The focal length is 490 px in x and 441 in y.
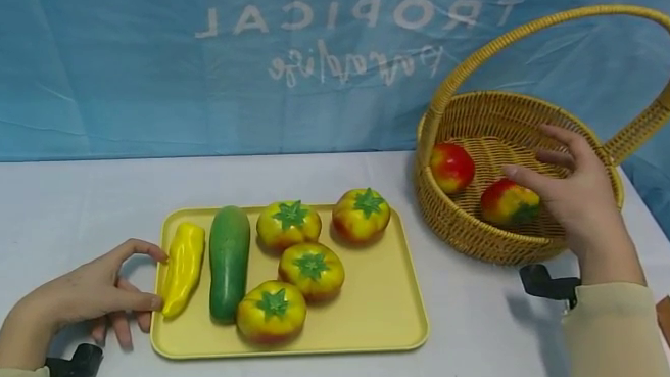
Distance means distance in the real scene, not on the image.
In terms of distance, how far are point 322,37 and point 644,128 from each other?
14.85 inches

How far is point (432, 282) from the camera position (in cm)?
59.6

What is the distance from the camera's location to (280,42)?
1.973 feet

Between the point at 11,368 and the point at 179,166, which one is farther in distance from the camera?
the point at 179,166

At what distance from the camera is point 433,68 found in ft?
2.157

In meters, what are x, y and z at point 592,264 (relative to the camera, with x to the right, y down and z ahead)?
(0.237, 0.081, 0.496)

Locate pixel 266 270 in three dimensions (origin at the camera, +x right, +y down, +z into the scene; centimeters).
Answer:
(-8.3, 11.2, 59.2)

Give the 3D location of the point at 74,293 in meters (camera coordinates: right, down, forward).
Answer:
(-0.256, 0.115, 0.450)

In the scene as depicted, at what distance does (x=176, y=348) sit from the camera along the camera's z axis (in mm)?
493

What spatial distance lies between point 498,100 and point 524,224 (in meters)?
0.205

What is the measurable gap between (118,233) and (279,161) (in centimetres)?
26.7

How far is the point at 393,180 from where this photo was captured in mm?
702

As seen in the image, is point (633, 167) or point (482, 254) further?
point (633, 167)

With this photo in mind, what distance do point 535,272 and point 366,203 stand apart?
195mm

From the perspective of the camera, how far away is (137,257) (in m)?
0.562

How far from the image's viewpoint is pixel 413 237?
2.092 ft

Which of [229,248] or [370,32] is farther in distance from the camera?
[370,32]

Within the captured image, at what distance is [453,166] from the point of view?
25.73 inches

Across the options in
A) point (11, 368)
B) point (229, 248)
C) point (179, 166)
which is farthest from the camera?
point (179, 166)

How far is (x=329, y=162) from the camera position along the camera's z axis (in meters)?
0.742

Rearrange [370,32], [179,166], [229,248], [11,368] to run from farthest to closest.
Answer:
[179,166], [370,32], [229,248], [11,368]

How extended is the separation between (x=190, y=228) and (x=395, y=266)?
251 millimetres

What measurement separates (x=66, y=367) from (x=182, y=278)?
0.153m
